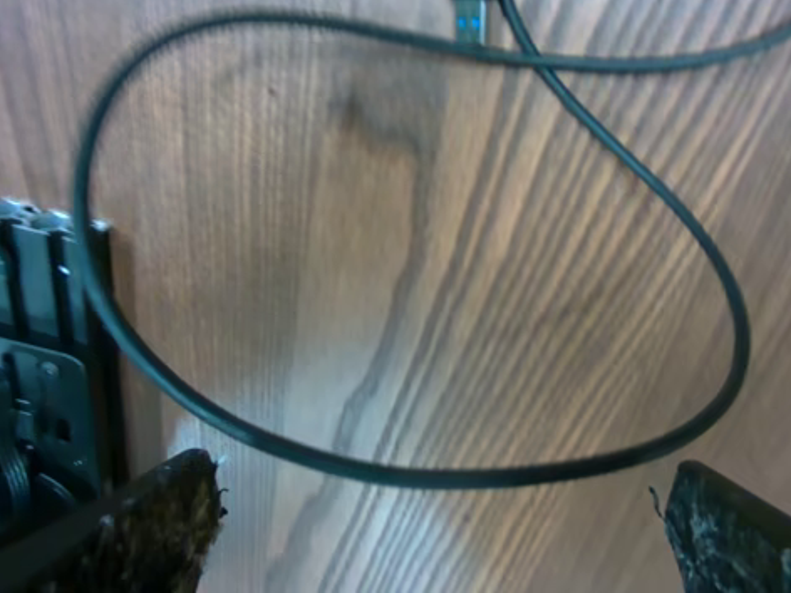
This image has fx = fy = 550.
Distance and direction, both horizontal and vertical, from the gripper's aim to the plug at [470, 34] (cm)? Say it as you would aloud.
Right by one centimetre, up by seven centimetres
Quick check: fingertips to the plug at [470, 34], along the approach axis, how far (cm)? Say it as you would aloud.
Thirteen centimetres
